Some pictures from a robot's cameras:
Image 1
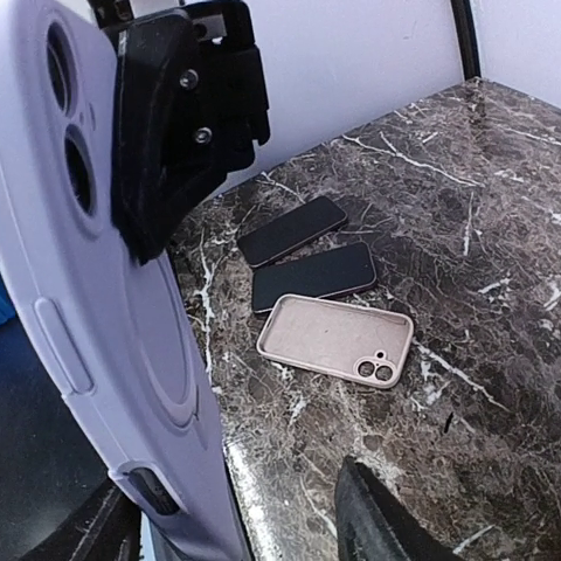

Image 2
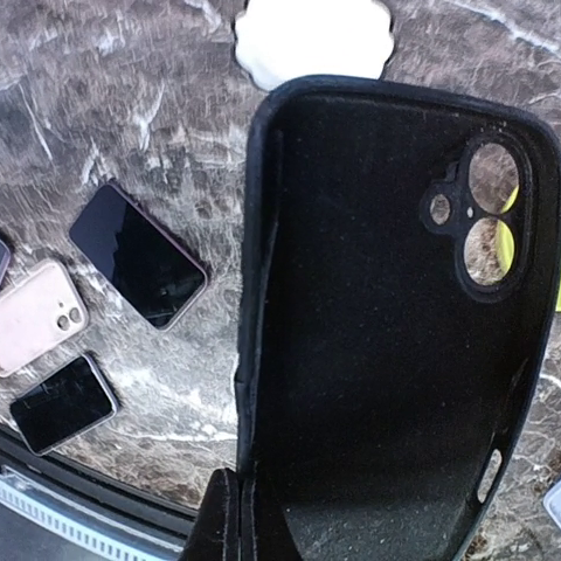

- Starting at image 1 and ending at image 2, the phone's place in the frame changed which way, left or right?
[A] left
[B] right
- A
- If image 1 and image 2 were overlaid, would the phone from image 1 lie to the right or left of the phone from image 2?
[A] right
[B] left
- A
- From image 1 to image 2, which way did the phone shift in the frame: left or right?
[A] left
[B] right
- A
